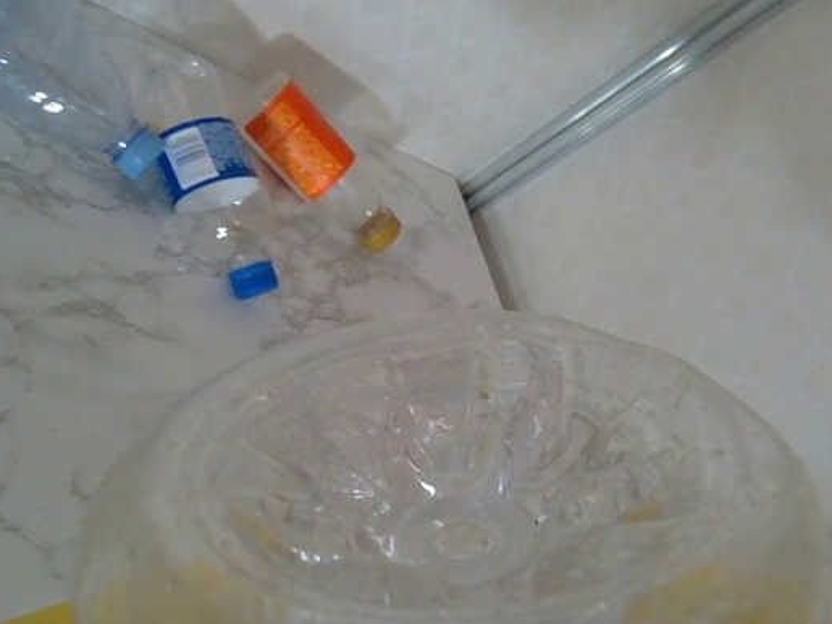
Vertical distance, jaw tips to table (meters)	0.257
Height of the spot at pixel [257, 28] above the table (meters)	0.045
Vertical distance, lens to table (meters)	0.318
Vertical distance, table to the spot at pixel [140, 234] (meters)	0.000
